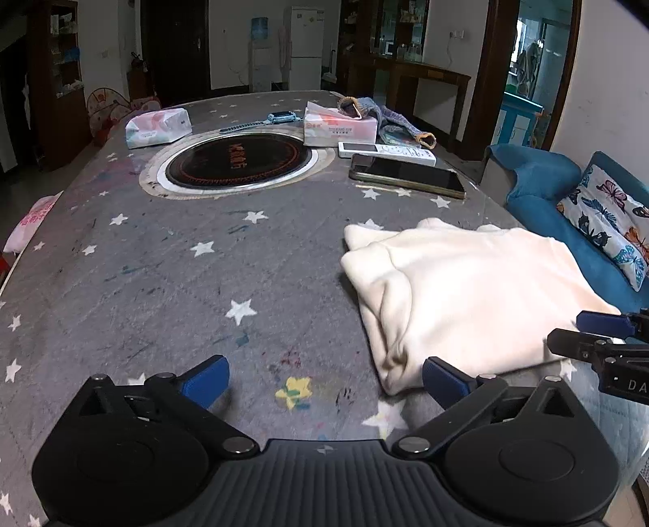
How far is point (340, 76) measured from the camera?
364.7cm

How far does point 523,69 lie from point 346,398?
402.0 centimetres

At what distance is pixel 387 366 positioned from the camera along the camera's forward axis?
0.569 feet

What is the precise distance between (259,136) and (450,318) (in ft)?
1.564

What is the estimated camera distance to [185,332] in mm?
200

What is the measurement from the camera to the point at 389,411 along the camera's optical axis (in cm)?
17.0

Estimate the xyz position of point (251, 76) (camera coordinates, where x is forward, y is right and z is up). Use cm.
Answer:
(363.0, -112.0, 314.0)

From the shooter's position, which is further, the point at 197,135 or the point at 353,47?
the point at 353,47

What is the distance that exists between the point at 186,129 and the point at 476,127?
2.441 metres

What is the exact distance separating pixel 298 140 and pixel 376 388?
1.476ft

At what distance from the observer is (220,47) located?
3183mm

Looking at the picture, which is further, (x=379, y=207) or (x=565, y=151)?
(x=565, y=151)

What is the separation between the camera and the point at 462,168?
213.5 cm

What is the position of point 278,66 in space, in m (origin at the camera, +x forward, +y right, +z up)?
(3.630, -0.715, 3.302)

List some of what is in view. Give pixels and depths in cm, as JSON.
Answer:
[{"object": "round black hob", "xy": [239, 164], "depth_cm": 40.9}, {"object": "grey worktop", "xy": [162, 284], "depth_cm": 22.9}]

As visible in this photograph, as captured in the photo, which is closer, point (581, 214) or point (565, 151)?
point (581, 214)

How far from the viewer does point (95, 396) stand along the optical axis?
7.2 cm

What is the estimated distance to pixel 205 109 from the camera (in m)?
0.678
